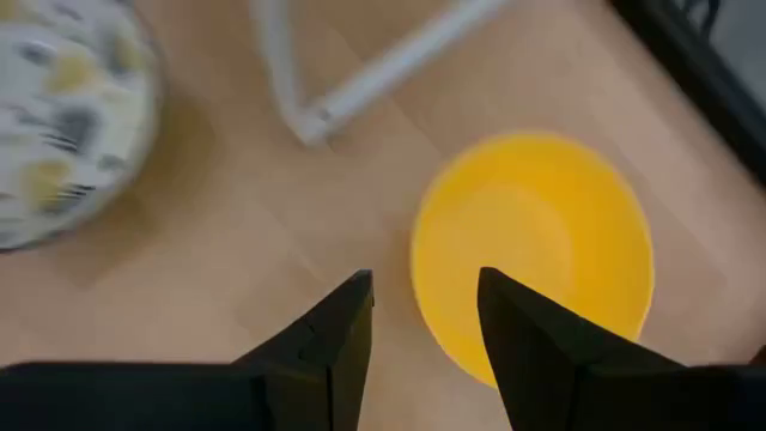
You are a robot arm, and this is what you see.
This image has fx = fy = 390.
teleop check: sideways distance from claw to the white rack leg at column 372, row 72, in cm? left 1.8 cm
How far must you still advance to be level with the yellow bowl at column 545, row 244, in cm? 10.6 cm
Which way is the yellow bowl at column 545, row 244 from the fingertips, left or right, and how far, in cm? right 8.1 cm
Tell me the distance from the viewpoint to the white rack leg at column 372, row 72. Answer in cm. 21.8 cm
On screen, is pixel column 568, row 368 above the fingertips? no
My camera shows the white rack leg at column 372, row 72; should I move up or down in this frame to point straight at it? up
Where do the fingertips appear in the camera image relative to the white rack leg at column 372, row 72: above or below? below
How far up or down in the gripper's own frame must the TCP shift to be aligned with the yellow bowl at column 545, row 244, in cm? down 3.6 cm
